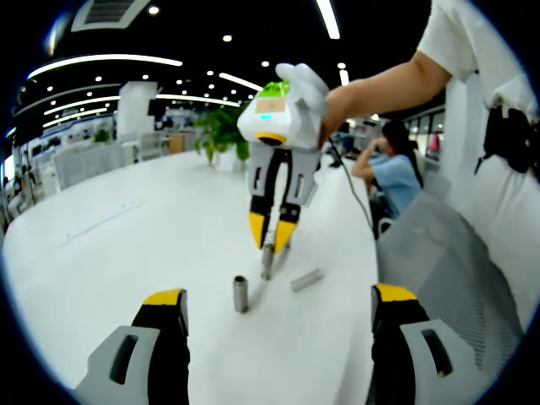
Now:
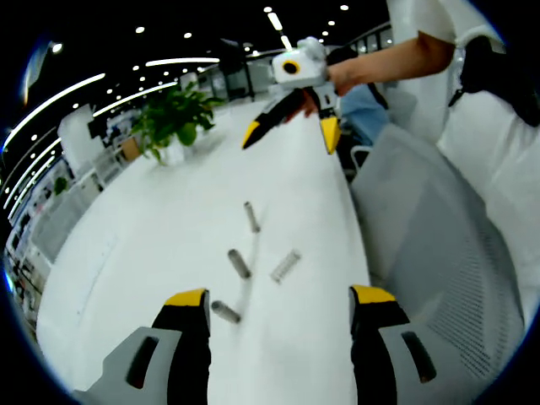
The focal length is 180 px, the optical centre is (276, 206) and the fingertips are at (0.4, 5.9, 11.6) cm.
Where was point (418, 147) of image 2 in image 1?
[443, 210]
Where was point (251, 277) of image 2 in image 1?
[270, 281]
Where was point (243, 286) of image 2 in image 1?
[261, 285]
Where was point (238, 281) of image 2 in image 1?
[258, 279]
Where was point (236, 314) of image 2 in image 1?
[247, 304]
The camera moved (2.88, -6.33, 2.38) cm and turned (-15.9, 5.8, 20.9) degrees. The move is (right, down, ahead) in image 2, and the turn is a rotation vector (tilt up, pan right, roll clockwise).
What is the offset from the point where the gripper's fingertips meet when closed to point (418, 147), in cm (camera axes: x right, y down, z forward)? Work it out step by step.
Match in image 1: (443, 210)
Lens distortion: too large to triangulate
Depth: about 19.6 cm
Right of the camera: about 21.3 cm
Down from the camera: about -8.9 cm
Offset = (right, down, depth) - fingertips = (21.3, -8.9, 19.6) - (0.4, 5.9, 11.6) = (20.9, -14.8, 8.0) cm
Between the fingers? no
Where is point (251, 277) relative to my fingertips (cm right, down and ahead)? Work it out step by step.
Match in image 1: (270, 281)
Lens distortion: small
Corrected for the turn = (270, 281) rotated by (15.9, -5.8, -20.9) degrees = (270, 229)
Disparity in y = 229 - 277 = -48 px
Pixels from centre = 229 - 206 = 23 px
Depth = (focal length * move down - pixels from centre * move ahead) / disparity = (180 * (-6.33) - 23 * 2.38) / (-48) = (-1139.4 - 54.74) / (-48) = -1194.14 / (-48) = 24.9 cm
Right of the camera: about -3.6 cm
Down from the camera: about 10.4 cm
Offset = (right, down, depth) - fingertips = (-3.6, 10.4, 24.9) - (0.4, 5.9, 11.6) = (-4.0, 4.5, 13.3) cm
Between the fingers? no
